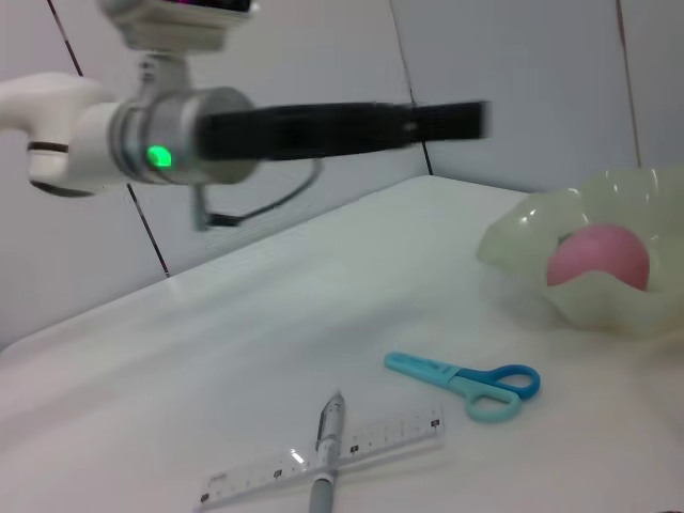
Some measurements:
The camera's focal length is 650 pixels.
Depth reading at the pale green fruit plate at 534,246?
=> 53.9 centimetres
What's the z-distance of the scissors at 460,376 from the camera?
=> 43.1 centimetres
Quick check: how far is the pale green fruit plate at 534,246 from the scissors at 460,376?
=> 16.1 centimetres
